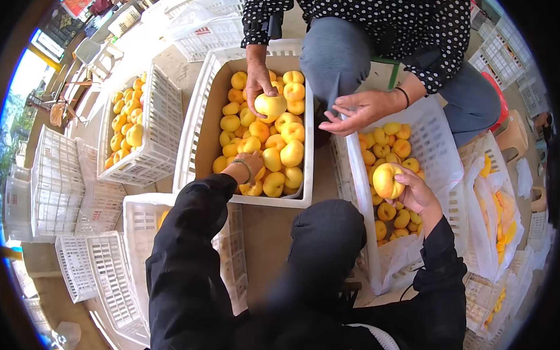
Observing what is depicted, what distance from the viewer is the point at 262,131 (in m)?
0.60

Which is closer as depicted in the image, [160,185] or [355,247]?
[355,247]

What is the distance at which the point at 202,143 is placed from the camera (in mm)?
533

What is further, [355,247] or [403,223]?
[403,223]

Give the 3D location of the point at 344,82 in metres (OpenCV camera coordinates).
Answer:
(0.116, -0.169, 0.292)

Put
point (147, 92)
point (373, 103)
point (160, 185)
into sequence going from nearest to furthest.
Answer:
point (373, 103), point (147, 92), point (160, 185)

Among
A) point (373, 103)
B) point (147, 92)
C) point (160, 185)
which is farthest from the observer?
point (160, 185)

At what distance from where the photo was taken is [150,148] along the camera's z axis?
52.2 cm

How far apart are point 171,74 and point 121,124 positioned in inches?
20.82

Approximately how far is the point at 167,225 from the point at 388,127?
69.7 cm

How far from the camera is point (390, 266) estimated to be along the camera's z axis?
1.142 ft

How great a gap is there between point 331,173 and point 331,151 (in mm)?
87

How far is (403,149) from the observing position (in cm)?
57.1

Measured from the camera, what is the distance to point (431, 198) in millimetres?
259

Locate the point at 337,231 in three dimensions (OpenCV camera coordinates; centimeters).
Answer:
(9.2, 8.9, 27.6)

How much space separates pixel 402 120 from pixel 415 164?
6.67 inches

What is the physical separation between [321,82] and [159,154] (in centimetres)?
59.6

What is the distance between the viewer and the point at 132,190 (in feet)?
2.54

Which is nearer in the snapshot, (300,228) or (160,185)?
(300,228)

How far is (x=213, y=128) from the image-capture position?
592 millimetres

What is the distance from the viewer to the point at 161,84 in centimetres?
65.2

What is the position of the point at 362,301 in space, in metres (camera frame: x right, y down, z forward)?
(0.338, 0.509, 0.568)

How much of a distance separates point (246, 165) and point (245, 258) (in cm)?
42.7
